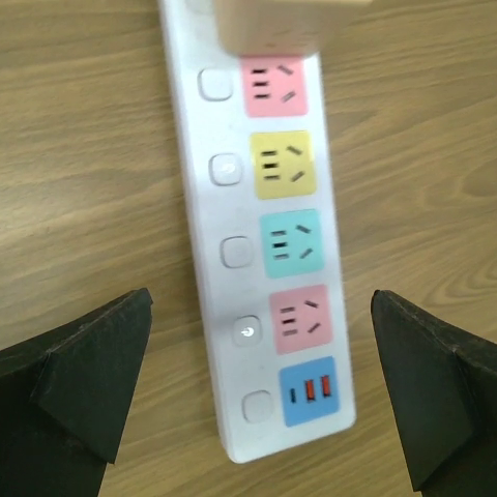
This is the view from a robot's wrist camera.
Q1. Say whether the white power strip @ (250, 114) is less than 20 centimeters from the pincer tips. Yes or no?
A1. Yes.

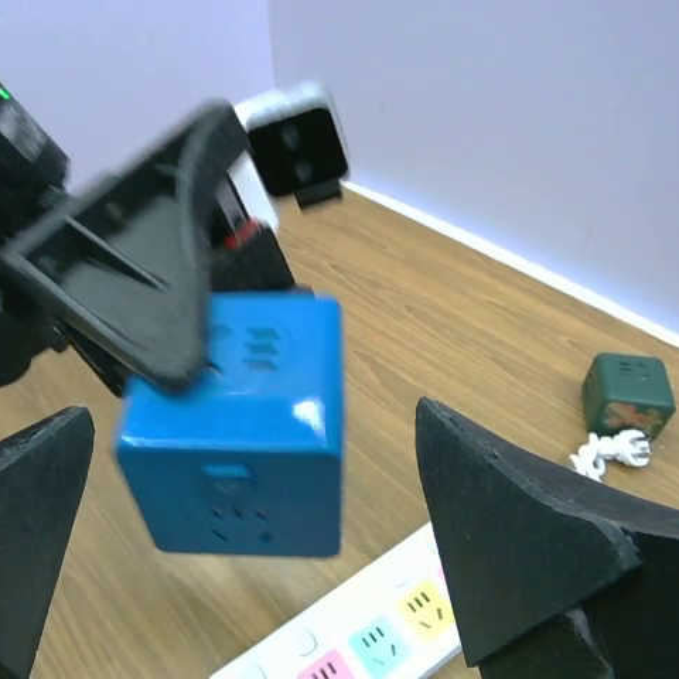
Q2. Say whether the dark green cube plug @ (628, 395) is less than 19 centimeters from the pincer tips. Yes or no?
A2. No.

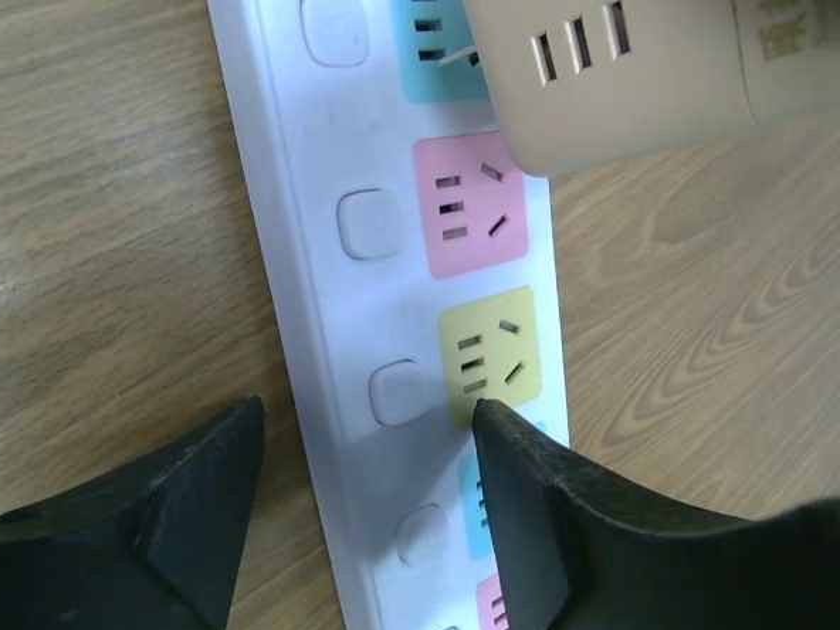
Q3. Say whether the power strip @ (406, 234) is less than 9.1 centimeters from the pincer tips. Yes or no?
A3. Yes.

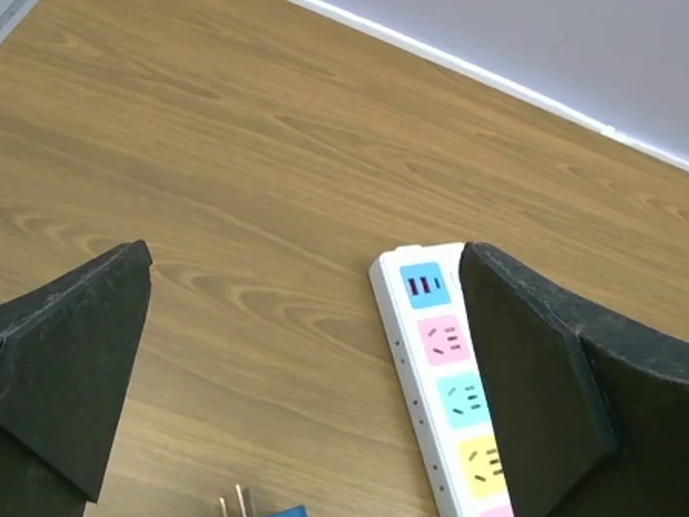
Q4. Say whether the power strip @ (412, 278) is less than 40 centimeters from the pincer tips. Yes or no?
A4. Yes.

